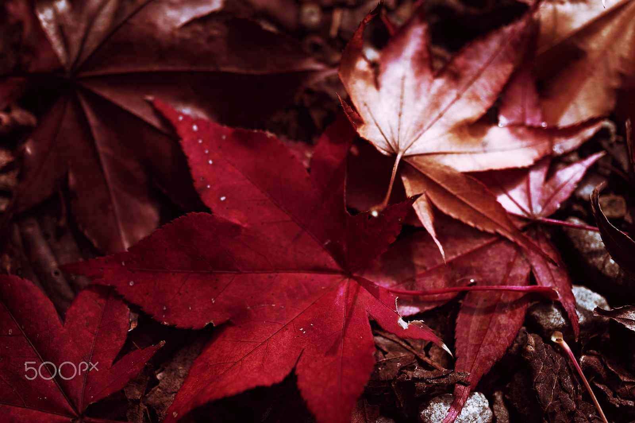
Give me the depth of the small gray pebble at pixel column 560, row 319. The small gray pebble at pixel column 560, row 319 has a depth from the camera of 8.1 cm.
